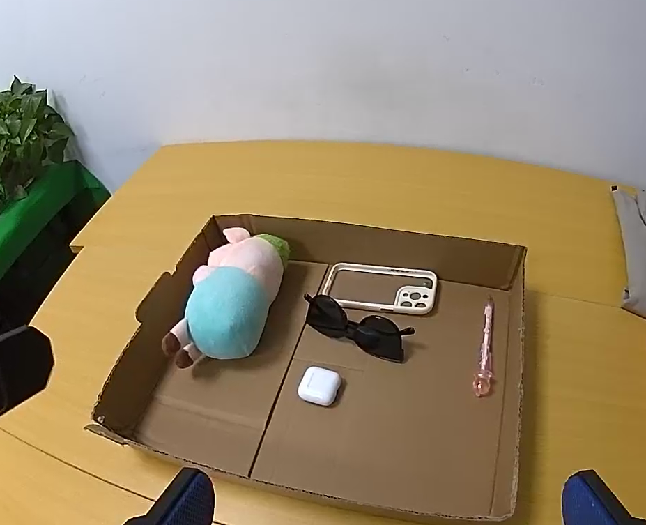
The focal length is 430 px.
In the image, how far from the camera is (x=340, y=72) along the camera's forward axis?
838mm

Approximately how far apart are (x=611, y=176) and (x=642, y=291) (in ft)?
1.283

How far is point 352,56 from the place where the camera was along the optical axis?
2.640 ft

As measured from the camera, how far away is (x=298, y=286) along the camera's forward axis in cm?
61.4

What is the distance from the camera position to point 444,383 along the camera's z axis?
18.51 inches

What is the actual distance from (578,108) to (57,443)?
1.060m

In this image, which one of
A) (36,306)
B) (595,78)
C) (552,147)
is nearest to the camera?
(595,78)

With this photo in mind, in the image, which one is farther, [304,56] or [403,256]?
[304,56]

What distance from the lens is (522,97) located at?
0.748m

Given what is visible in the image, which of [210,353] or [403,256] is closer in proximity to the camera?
[210,353]

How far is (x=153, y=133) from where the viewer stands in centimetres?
107.0

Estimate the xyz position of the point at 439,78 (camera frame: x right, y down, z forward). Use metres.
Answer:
(0.214, -0.377, 0.783)

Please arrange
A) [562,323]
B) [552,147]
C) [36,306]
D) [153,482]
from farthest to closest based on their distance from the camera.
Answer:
[36,306], [552,147], [562,323], [153,482]

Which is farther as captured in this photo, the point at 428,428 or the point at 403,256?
the point at 403,256

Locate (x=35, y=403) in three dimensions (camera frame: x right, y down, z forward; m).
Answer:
(-0.455, 0.185, 0.531)

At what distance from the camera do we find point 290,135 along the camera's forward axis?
0.980 metres

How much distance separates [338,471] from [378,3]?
2.565ft

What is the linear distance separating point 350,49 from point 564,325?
65.2 cm

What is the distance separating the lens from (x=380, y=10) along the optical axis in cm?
72.0

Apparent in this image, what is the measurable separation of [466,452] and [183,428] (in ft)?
1.085

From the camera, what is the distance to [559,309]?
53.6cm

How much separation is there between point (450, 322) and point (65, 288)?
687mm

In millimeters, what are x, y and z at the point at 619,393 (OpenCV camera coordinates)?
(370, 151, 426)
